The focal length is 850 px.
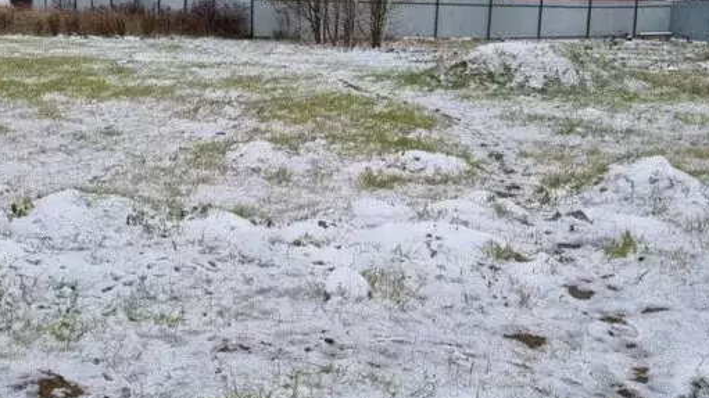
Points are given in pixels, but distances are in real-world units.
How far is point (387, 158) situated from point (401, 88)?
234 inches

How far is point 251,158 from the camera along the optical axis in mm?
7103

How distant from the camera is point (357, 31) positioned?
2405 centimetres

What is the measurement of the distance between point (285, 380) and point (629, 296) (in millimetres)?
1973

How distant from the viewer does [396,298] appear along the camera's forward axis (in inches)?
160

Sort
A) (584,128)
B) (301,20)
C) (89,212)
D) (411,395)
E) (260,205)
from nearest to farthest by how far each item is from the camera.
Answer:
(411,395)
(89,212)
(260,205)
(584,128)
(301,20)

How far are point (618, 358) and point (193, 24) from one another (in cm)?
2349

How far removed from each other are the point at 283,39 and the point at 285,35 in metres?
0.42

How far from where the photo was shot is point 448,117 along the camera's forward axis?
33.6 feet

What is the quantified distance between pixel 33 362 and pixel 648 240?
141 inches

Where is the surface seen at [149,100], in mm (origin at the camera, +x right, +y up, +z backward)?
(-2672, 1281, -10787)

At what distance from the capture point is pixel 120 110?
9936 millimetres

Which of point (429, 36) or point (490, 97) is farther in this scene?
point (429, 36)

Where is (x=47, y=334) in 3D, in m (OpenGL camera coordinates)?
(-1.25, -0.55, -3.39)

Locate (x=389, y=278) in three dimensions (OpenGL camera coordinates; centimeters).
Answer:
(17, -39, -428)

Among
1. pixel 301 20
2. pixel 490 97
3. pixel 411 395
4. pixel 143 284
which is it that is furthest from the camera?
pixel 301 20

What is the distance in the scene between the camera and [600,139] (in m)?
9.12

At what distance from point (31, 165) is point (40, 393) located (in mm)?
4208

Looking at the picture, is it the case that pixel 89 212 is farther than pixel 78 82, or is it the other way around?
pixel 78 82

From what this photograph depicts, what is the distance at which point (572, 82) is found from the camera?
12842 millimetres

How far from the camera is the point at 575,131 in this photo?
9621mm

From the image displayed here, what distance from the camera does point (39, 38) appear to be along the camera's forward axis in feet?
68.3

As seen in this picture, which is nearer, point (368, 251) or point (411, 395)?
point (411, 395)
